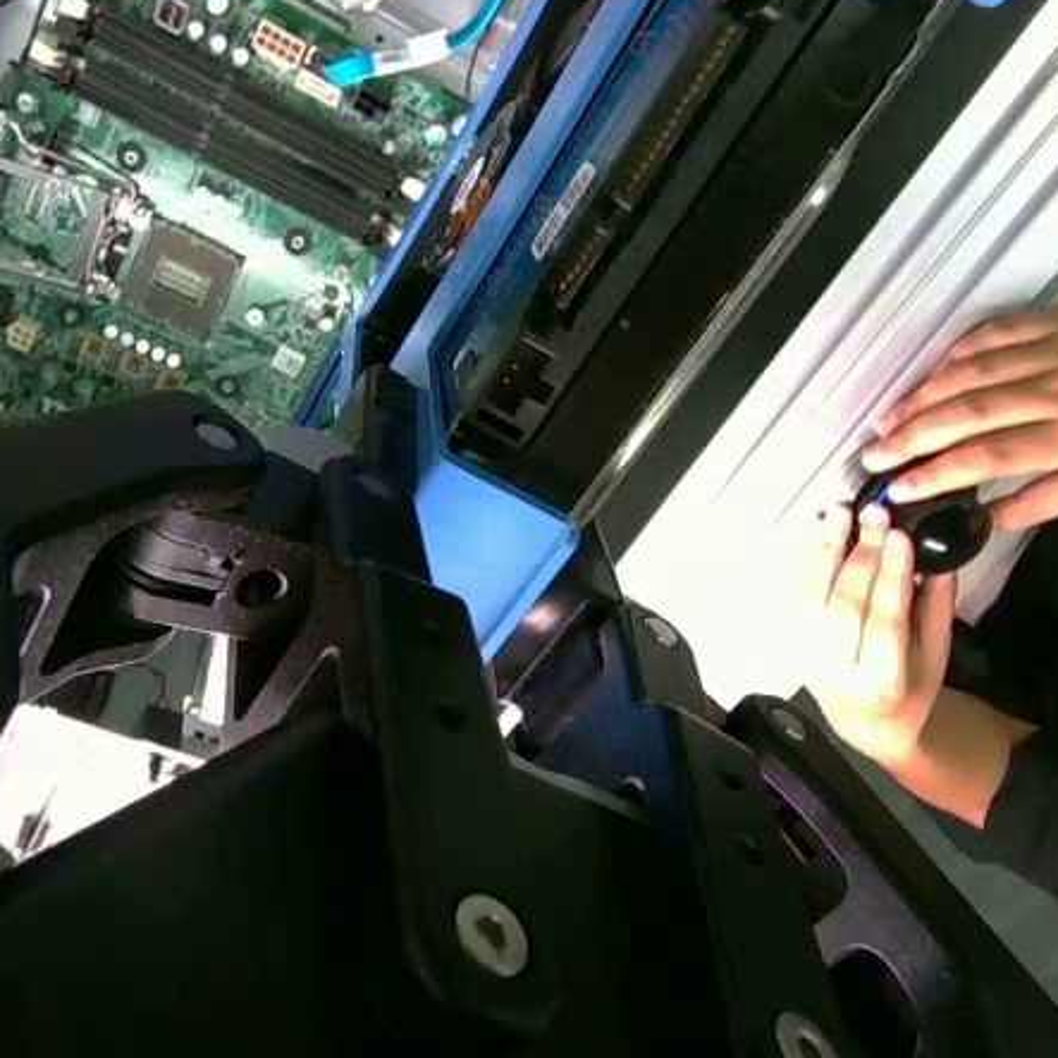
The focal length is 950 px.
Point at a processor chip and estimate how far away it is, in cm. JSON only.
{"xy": [180, 278], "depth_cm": 40.7}
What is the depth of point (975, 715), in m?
0.606
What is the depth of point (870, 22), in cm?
11.7
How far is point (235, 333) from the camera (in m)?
0.423
